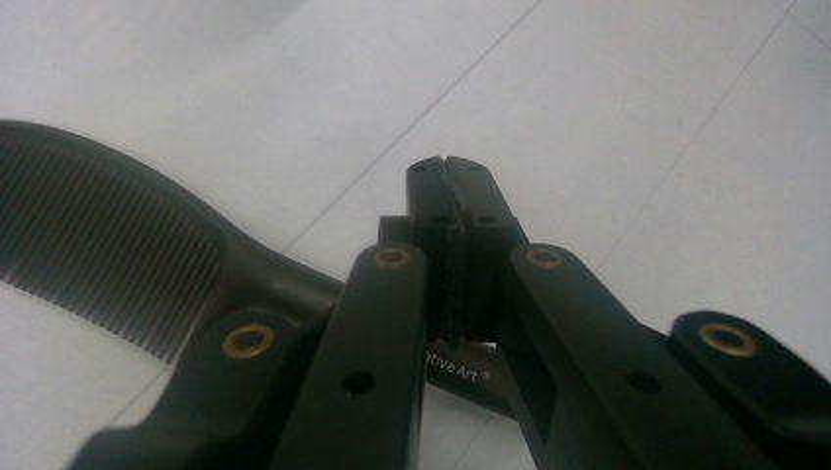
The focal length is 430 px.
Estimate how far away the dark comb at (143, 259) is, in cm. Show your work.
Real size ≈ 5.0 cm
Endpoints: (108, 330), (179, 188)
Size in pixels = √((179 − 108)² + (330 − 188)²) = 159 px
Distance from the camera = focal length × real size ÷ size in pixels = 430 × 5.0 ÷ 159 = 13.5 cm
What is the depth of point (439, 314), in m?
0.095
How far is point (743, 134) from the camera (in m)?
0.188
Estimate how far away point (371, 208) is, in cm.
15.6
